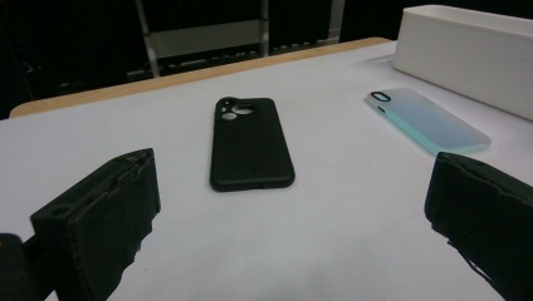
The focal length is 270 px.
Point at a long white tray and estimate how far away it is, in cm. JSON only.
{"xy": [469, 57], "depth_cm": 37.4}
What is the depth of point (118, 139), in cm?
30.6
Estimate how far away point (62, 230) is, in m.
0.054
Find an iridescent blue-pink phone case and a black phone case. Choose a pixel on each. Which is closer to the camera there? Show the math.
Iridescent blue-pink phone case: pixel (429, 119), depth: about 32.6 cm
Black phone case: pixel (249, 143), depth: about 28.4 cm
Depths: 28.4 < 32.6
Closer: black phone case
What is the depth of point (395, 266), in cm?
18.8
